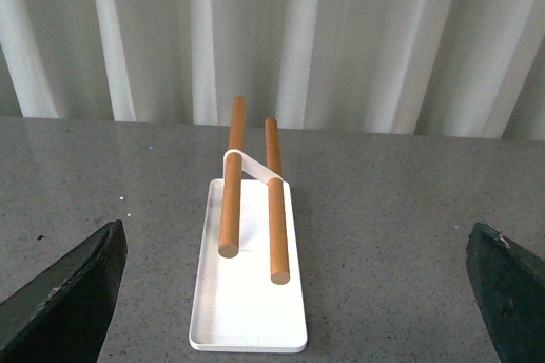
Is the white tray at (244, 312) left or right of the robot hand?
left
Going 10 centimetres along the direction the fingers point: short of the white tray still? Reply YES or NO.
YES
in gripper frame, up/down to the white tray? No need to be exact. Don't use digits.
twenty-seven centimetres down
